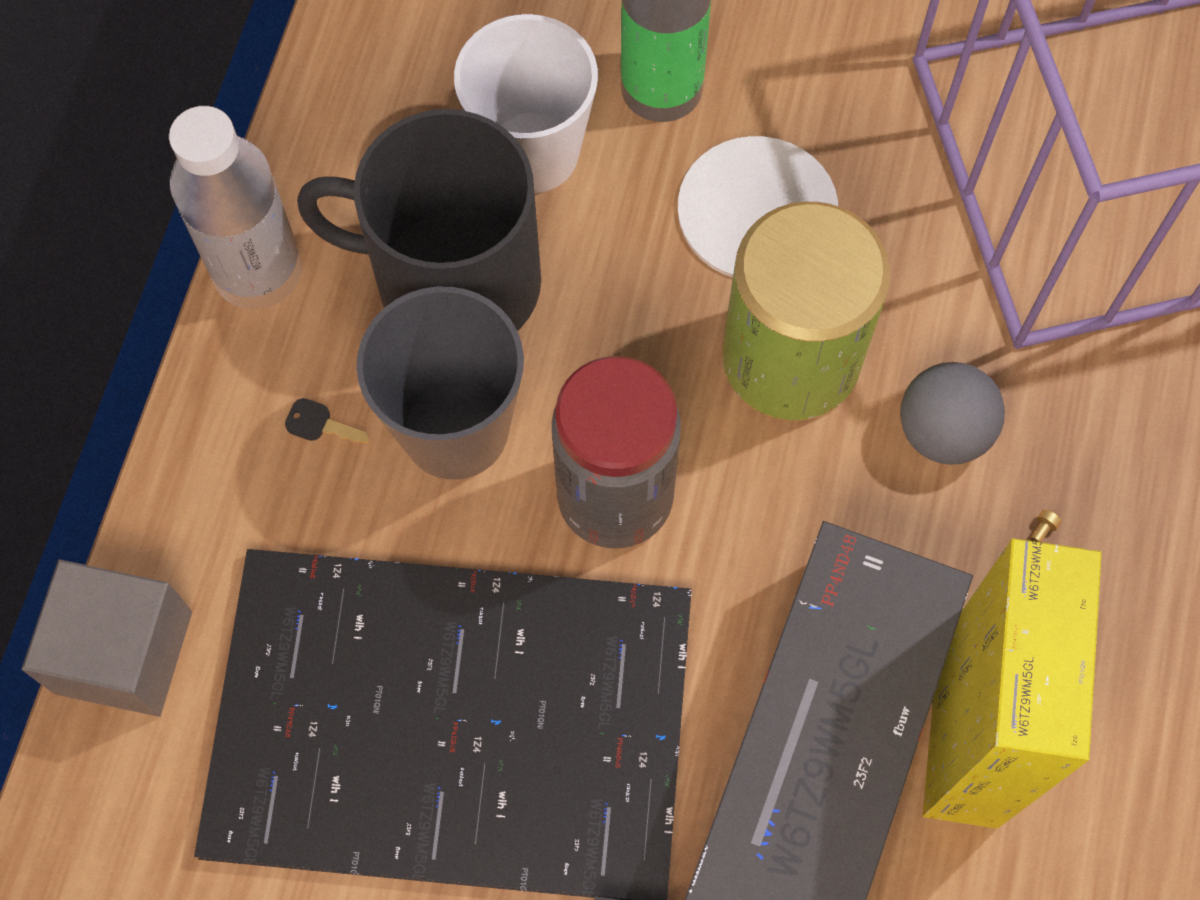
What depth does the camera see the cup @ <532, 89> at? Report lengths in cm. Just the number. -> 98.0
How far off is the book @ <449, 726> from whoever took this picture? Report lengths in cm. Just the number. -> 86.9
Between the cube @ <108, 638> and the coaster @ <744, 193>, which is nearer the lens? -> cube
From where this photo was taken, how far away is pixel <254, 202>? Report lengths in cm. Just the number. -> 86.9
